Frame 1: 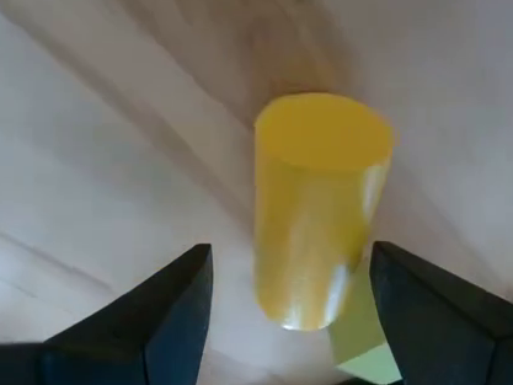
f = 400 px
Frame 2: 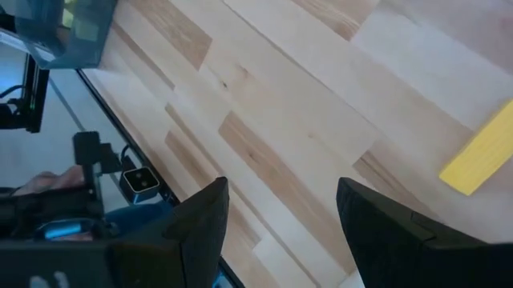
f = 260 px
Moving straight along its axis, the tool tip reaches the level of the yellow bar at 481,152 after 7.9 centimetres.
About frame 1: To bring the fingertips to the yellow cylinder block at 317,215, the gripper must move 0.3 centimetres to the right, 2.2 centimetres up and 1.9 centimetres back.
